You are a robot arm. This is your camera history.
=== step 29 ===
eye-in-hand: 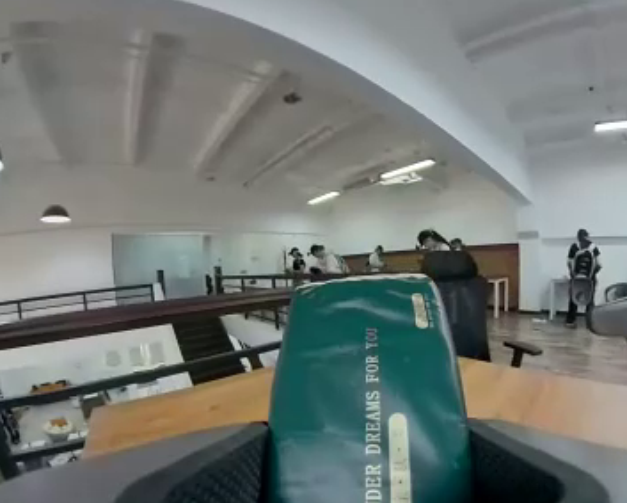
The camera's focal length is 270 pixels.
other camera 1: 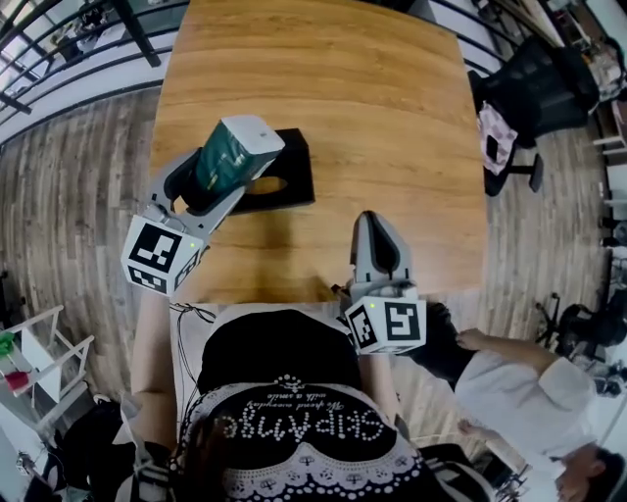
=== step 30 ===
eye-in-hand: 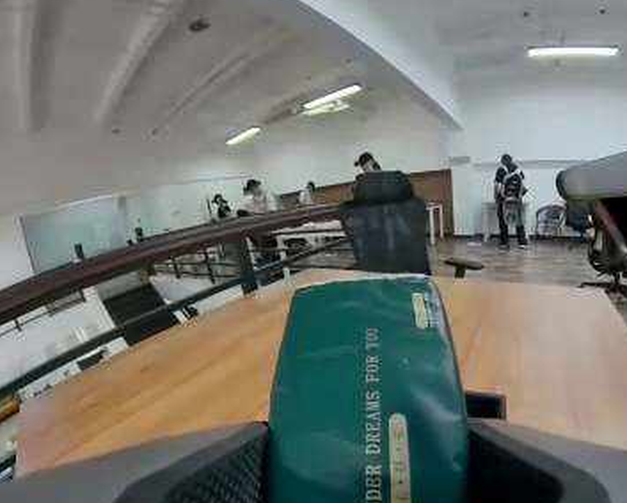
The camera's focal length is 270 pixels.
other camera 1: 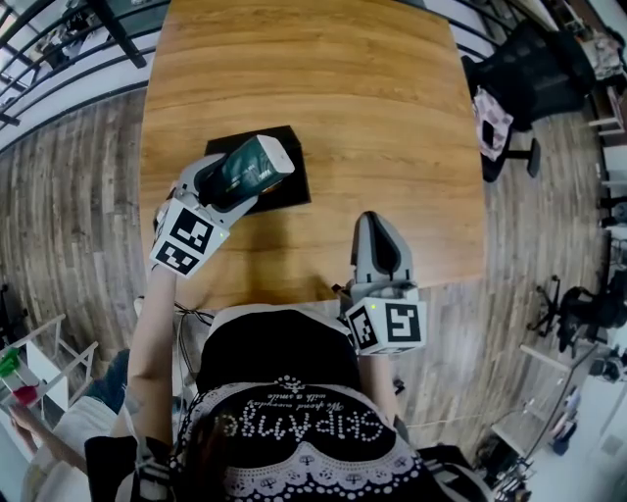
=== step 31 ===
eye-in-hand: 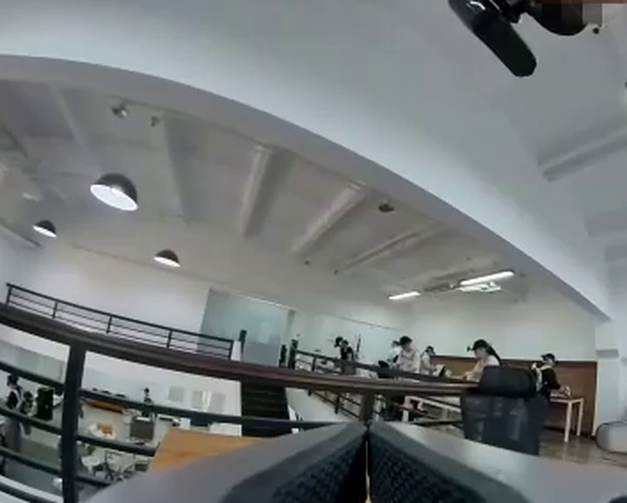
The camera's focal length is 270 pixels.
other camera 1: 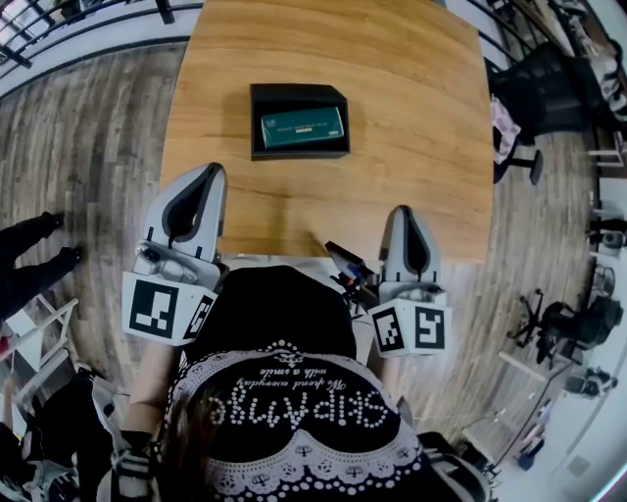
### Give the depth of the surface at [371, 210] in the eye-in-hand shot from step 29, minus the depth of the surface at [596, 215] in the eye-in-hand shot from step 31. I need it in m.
3.98 m

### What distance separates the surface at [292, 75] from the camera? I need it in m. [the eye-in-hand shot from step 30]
4.49 m

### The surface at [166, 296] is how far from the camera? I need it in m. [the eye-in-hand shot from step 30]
5.52 m

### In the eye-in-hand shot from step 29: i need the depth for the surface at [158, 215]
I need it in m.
5.93 m

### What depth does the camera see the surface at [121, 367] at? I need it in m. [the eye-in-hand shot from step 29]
5.01 m

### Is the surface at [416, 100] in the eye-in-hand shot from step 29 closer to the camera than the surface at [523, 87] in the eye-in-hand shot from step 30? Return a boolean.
True

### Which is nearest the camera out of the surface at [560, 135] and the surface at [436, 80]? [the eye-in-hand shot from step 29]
The surface at [436, 80]

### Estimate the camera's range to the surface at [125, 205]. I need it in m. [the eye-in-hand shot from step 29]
5.51 m

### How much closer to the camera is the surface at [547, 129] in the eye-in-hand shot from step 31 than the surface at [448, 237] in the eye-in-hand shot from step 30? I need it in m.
3.00 m

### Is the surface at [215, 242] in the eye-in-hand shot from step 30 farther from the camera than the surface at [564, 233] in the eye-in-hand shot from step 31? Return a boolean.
False

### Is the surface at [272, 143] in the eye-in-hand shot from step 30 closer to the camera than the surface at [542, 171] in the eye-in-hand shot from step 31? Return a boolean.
False

